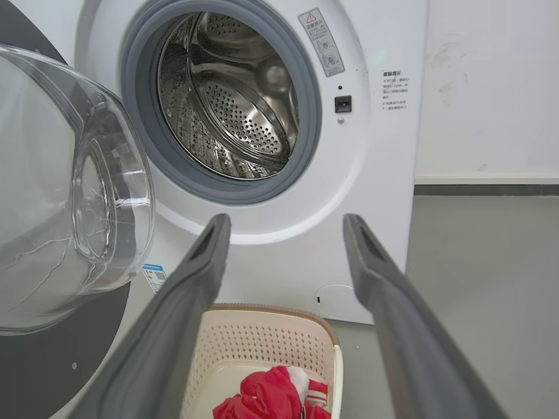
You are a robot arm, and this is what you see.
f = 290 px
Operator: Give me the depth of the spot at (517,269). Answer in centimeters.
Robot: 69.9 cm.
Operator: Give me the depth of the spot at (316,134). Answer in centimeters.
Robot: 43.3 cm.
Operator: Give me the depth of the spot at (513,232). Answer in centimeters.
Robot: 80.5 cm.
